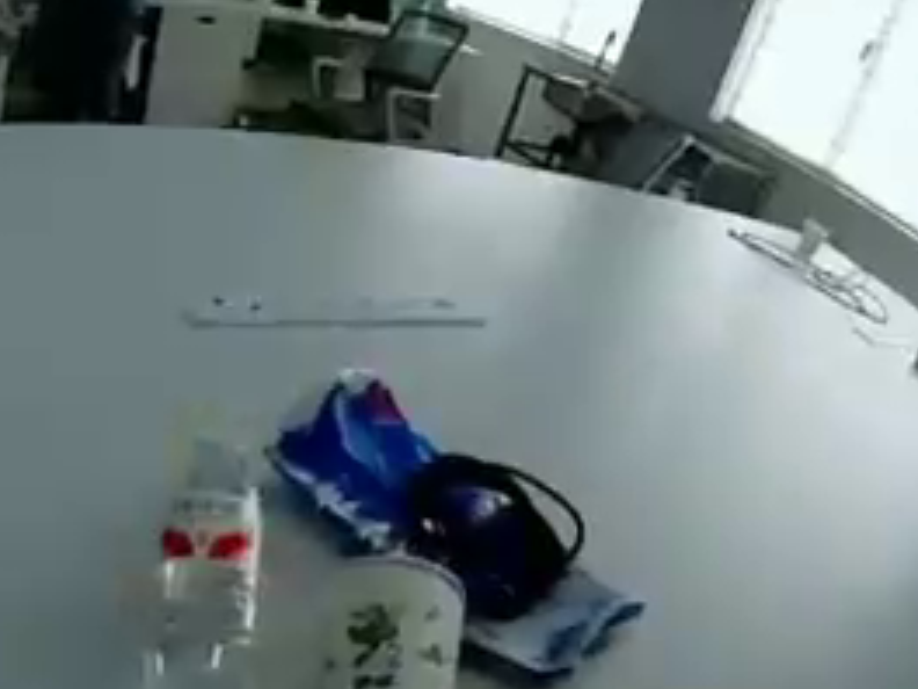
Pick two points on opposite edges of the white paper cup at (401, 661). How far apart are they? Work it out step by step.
Actual span ≈ 5.7 cm
Endpoints: (325, 661), (457, 661)
Span in pixels = 457 - 325 = 132 px
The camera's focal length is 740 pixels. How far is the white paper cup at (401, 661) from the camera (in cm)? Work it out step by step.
Depth = focal length · actual span / span in pixels = 740 · 5.7 / 132 = 32.0 cm
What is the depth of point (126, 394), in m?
0.466
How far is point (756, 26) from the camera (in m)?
2.453
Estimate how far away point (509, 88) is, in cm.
359.5
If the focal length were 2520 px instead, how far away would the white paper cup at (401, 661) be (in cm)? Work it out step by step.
Depth = focal length · actual span / span in pixels = 2520 · 5.7 / 132 = 108.8 cm
